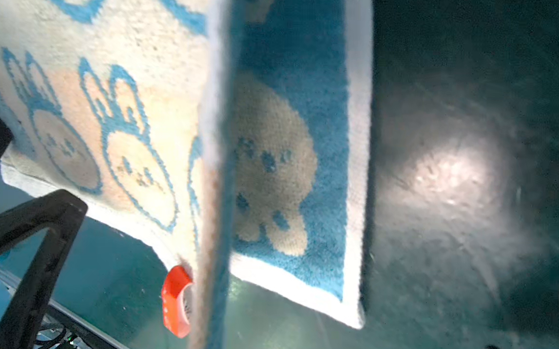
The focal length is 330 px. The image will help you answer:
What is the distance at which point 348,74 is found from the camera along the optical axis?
75mm

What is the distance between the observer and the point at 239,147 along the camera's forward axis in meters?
0.106

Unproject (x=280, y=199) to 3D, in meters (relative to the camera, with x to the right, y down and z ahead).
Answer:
(0.001, 0.008, 0.108)

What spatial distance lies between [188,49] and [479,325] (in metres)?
0.115

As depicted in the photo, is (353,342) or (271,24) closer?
(271,24)

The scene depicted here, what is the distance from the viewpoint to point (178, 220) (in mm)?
150

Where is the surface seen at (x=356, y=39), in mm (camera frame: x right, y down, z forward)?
(17, -28, 71)

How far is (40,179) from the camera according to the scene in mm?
235

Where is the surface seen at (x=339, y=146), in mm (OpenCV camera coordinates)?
(17, -7, 86)

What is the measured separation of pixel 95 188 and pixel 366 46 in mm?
164

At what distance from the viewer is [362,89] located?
0.076 meters

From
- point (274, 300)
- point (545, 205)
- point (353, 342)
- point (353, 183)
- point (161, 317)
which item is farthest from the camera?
point (161, 317)

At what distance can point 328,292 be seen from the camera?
123 millimetres

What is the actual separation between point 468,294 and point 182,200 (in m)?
0.110

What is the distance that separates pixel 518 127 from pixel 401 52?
0.095ft

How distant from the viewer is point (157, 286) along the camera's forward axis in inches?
9.22

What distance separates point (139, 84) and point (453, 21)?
98 millimetres

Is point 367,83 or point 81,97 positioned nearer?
point 367,83

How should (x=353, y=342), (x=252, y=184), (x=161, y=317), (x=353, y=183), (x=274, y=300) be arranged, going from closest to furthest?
(x=353, y=183)
(x=252, y=184)
(x=353, y=342)
(x=274, y=300)
(x=161, y=317)

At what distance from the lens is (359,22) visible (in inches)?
2.72

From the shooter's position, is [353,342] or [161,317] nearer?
[353,342]

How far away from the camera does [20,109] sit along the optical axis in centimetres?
19.5

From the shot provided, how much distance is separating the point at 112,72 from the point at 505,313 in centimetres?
14.5
